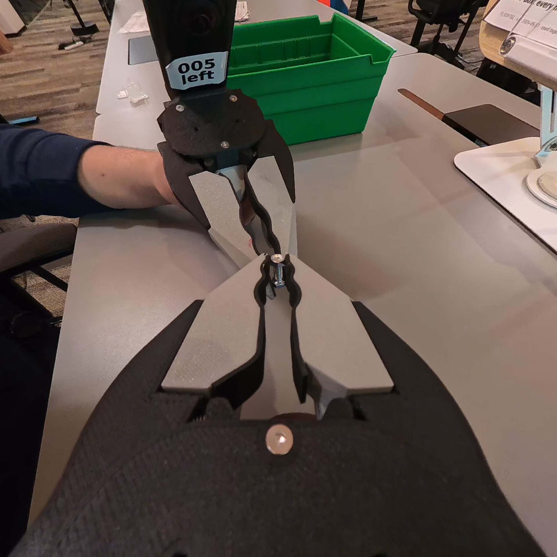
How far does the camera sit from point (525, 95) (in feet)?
5.61

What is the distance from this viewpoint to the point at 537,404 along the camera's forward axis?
6.99 inches

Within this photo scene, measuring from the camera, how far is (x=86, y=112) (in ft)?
7.21

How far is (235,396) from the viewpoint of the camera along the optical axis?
0.07 meters

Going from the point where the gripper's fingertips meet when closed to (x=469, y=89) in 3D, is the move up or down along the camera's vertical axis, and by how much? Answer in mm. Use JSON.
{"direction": "up", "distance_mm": 353}

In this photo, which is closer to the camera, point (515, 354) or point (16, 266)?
point (515, 354)

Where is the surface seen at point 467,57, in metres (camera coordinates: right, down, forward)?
(1.957, -2.285, 2.420)

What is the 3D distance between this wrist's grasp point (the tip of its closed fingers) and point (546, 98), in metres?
0.36

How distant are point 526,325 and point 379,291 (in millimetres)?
127

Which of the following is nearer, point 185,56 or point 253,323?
point 253,323

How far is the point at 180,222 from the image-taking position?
29.7 cm

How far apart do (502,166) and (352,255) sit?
0.879 ft

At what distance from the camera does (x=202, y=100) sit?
0.17 meters

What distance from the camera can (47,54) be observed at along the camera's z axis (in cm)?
316.4

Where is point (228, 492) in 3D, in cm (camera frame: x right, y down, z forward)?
(-0.9, 3.9, 4.2)

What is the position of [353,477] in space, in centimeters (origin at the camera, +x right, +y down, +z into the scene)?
(1.4, 3.8, 4.4)

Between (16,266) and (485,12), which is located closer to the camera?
(485,12)

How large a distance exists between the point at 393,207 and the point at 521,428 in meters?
0.24

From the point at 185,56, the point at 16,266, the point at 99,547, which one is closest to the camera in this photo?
the point at 99,547

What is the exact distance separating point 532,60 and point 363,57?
6.61 inches

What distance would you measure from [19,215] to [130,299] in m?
0.21

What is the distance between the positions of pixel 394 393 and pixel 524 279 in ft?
0.91

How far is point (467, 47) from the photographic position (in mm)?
2573

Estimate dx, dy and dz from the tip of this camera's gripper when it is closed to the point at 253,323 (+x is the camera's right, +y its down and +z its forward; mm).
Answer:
(-9, 31, -68)

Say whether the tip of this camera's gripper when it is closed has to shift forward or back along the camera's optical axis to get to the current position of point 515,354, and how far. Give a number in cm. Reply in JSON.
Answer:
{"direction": "forward", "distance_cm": 4.5}

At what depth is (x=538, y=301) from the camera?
221mm

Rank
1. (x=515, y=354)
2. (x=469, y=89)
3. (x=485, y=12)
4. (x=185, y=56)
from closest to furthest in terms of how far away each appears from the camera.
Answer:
(x=185, y=56)
(x=515, y=354)
(x=485, y=12)
(x=469, y=89)
